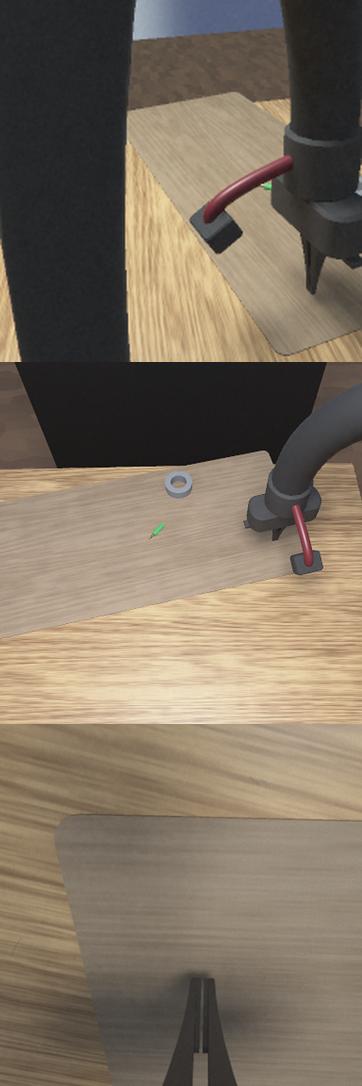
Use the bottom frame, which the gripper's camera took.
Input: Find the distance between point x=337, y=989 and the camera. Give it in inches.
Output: Roughly 5.7 inches from the viewpoint.
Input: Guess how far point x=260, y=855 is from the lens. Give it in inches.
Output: The depth is 4.5 inches.
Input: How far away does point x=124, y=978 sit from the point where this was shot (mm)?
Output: Estimated at 154 millimetres.
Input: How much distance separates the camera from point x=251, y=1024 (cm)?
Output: Roughly 16.2 centimetres.
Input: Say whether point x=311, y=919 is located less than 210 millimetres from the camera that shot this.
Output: yes
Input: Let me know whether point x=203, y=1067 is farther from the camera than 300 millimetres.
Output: no
